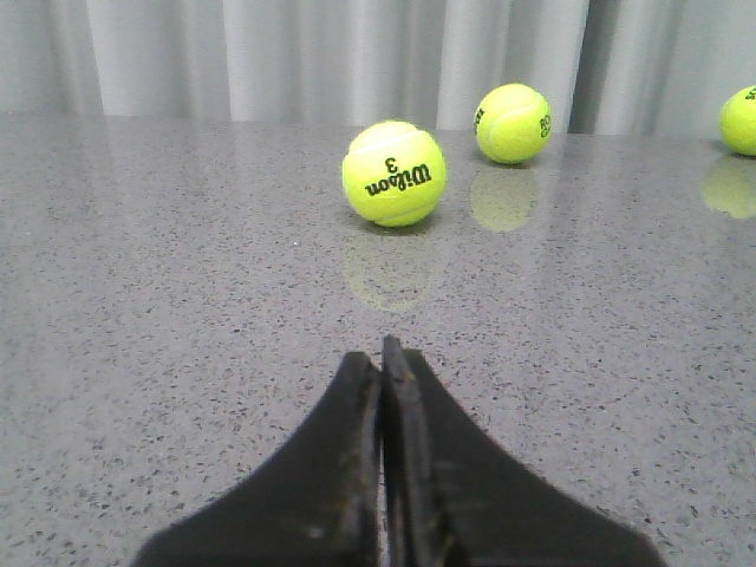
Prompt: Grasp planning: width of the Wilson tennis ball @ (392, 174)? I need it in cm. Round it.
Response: 7 cm

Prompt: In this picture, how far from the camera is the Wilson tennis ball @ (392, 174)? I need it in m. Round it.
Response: That's 0.35 m.

